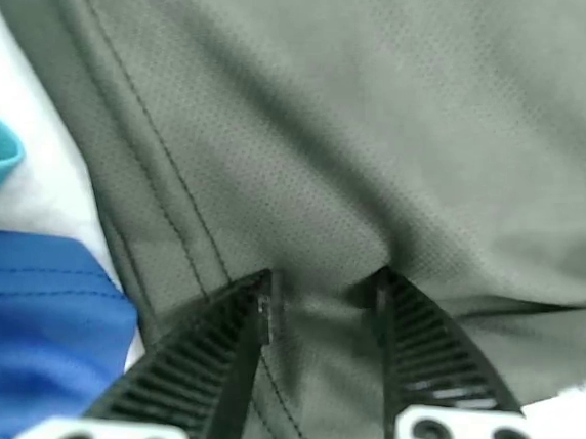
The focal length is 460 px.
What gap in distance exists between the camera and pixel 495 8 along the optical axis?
110 mm

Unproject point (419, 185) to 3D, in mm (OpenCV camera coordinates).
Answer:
(32, -9, 118)

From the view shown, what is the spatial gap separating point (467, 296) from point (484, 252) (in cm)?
1.7

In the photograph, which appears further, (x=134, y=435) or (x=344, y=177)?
(x=344, y=177)

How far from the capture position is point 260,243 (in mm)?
125

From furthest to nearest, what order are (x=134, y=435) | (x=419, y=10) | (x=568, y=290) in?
(x=568, y=290)
(x=419, y=10)
(x=134, y=435)

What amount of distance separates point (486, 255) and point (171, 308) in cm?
8.7

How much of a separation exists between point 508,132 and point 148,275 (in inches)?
4.08

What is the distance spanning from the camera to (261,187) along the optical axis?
11.6 centimetres

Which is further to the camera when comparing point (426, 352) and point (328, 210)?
point (328, 210)

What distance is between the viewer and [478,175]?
12.3cm

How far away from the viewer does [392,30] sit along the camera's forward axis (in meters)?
0.111

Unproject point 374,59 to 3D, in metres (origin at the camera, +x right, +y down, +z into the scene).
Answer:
(0.020, -0.039, 0.111)

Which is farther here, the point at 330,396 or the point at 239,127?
the point at 330,396

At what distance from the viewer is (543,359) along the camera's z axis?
14.8 cm

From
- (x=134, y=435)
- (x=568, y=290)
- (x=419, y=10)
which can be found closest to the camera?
(x=134, y=435)

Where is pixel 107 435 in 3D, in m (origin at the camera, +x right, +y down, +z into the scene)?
(-0.029, 0.033, 0.073)

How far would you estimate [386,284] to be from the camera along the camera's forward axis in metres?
0.117

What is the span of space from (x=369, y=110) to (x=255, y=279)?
52 mm

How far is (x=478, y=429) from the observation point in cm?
7.2

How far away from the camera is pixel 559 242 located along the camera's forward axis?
0.426ft

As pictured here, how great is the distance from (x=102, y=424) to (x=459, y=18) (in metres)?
0.113

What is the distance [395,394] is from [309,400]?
69 mm
